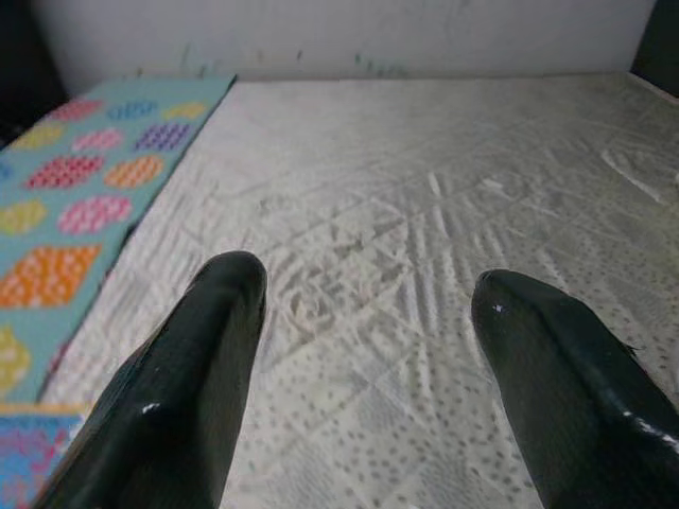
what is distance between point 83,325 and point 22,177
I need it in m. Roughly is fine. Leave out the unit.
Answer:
0.53
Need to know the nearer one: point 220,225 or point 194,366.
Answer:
point 194,366
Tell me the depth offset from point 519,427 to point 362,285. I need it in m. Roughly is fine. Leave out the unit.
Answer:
0.55
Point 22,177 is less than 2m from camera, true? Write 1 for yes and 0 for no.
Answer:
1
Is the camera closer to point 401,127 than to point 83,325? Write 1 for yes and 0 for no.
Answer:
0
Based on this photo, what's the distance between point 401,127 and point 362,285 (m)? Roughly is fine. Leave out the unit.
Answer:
0.57
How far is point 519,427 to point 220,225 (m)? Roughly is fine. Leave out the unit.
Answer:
0.73
